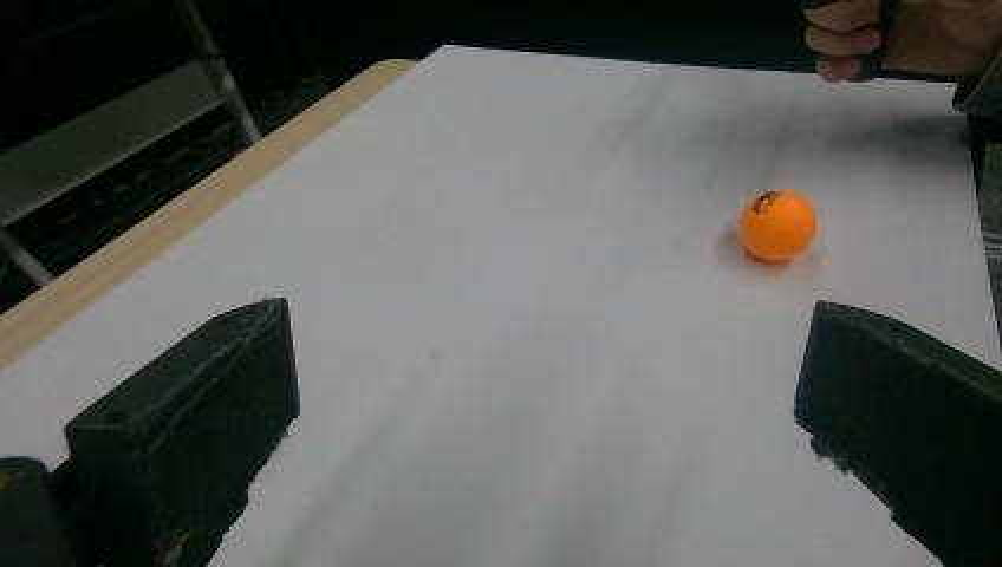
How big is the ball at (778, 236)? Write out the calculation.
Physical size ≈ 4.1 cm
Endpoints: (778, 190), (778, 263)
Apparent size = 263 − 190 = 73 px
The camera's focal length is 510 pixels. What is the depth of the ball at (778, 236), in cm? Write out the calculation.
Depth = focal length × physical size / apparent size = 510 × 4.1 / 73 = 28.6 cm
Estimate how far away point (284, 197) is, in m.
0.418
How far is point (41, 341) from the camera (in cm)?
33.1
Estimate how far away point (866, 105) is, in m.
0.411
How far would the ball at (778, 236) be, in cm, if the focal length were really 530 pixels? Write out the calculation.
Depth = focal length × physical size / apparent size = 530 × 4.1 / 73 = 29.8 cm
